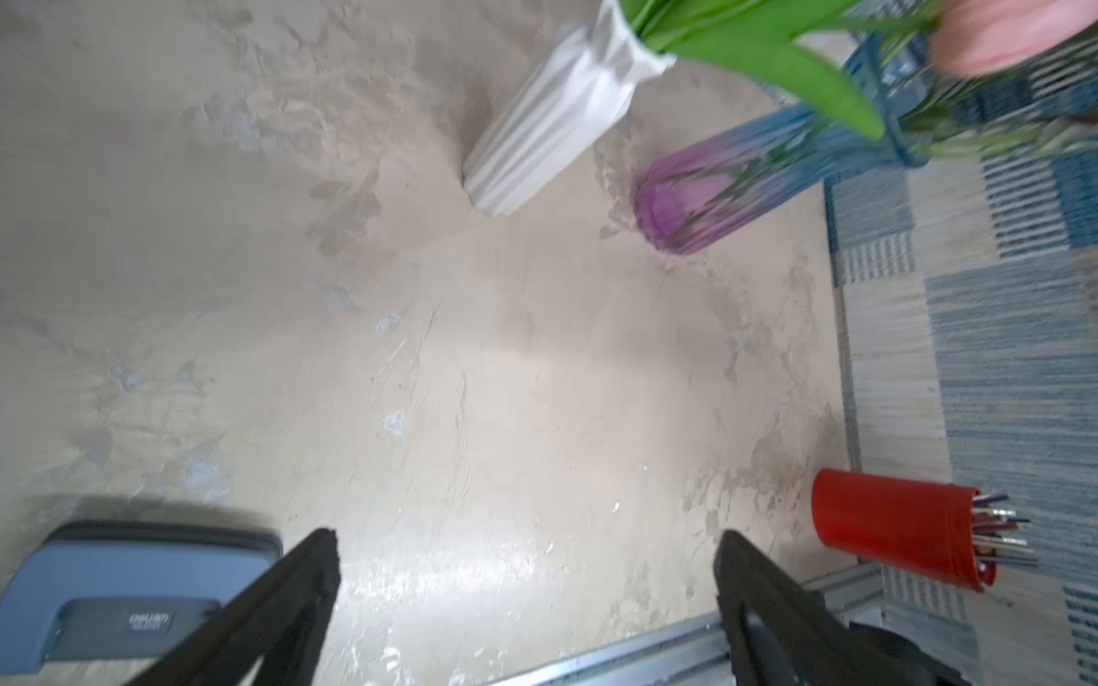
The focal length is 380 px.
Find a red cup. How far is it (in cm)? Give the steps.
Pixel: (892, 528)
Opposite edges: (894, 567), (918, 481)
Size in the image = √((918 - 894)² + (567 - 481)²) = 89 px
Physical size ≈ 10.7 cm
Depth = focal length × physical size / size in the image = 380 × 10.7 / 89 = 45.7 cm
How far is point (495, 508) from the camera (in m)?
0.309
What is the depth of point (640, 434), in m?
0.402
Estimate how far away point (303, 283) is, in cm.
26.2
